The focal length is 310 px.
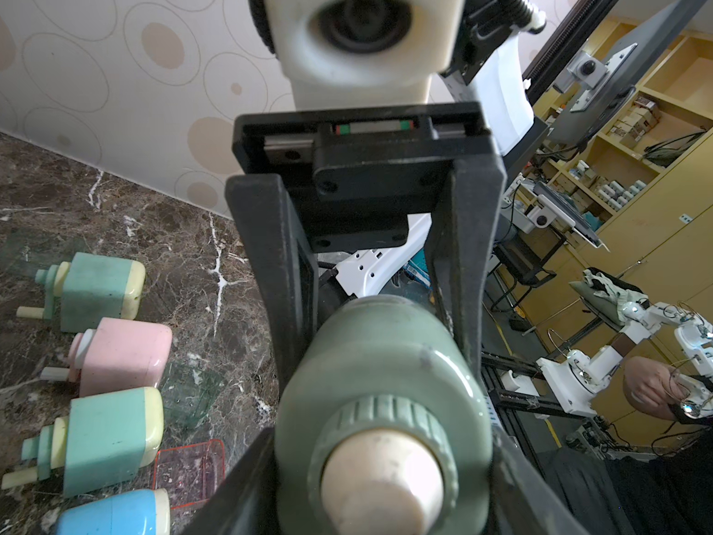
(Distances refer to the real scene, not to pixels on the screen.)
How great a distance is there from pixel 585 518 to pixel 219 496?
0.957 meters

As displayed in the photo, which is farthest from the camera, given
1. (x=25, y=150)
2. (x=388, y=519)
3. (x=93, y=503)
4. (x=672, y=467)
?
(x=672, y=467)

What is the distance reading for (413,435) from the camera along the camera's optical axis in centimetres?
6.9

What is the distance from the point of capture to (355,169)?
0.370 ft

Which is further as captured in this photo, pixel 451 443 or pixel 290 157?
pixel 290 157

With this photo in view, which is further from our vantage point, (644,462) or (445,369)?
(644,462)

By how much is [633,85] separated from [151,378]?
2.330 feet

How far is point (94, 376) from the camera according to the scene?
0.307 metres

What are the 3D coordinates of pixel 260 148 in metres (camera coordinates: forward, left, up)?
(0.127, 0.038, 0.045)

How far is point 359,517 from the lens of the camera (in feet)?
0.209

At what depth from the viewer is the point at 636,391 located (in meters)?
0.703

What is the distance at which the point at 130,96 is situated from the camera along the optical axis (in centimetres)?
55.4

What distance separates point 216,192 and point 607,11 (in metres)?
0.806

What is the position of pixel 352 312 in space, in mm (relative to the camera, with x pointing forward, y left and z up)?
(98, 1, -13)

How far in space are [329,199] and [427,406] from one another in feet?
0.277

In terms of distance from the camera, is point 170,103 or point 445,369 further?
point 170,103

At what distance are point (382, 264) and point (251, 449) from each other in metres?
0.356

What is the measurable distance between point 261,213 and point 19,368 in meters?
0.393

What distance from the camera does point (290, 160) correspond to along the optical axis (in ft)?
0.420

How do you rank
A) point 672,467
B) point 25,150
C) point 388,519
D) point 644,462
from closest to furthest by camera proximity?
point 388,519 → point 25,150 → point 672,467 → point 644,462

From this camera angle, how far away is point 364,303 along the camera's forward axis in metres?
0.103

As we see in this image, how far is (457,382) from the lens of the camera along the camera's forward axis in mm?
75

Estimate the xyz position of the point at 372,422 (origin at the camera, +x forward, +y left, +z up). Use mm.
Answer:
(70, -4, -33)
